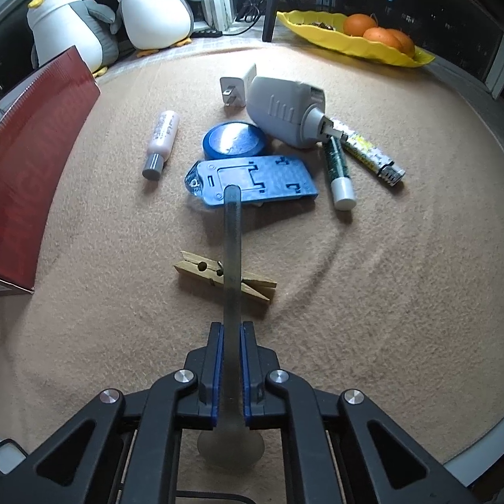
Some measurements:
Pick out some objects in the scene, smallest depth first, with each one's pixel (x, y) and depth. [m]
1. white plug adapter: [292, 112], 0.137 m
2. wooden clothespin: [256, 287], 0.137 m
3. green tube with white cap: [341, 184], 0.145 m
4. blue plastic box cutter: [261, 179], 0.149 m
5. blue round container: [229, 139], 0.167 m
6. small pink bottle: [159, 148], 0.170 m
7. white plug adapter: [234, 88], 0.182 m

